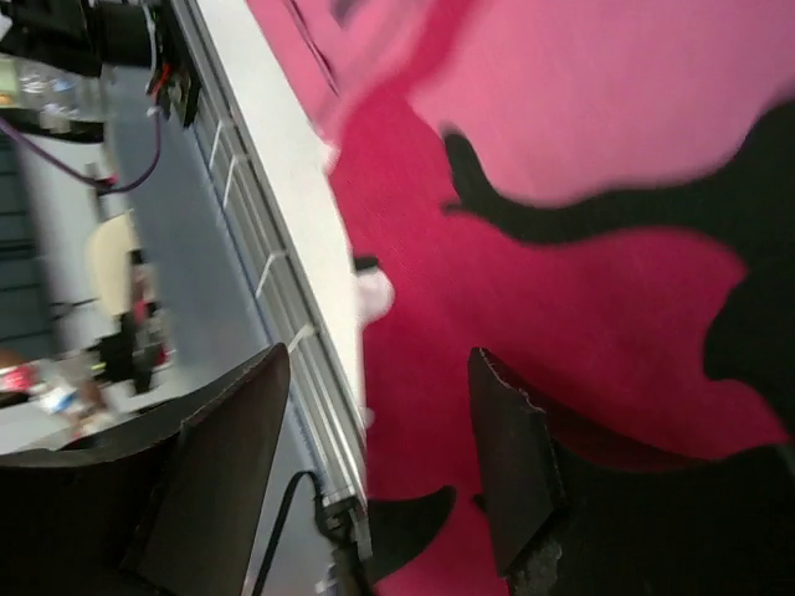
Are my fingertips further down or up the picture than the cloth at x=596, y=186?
down

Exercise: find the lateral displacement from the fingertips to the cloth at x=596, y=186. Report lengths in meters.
right 0.055 m

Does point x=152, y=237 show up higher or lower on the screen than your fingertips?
higher

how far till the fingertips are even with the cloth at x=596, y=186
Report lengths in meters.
roughly 0.016 m

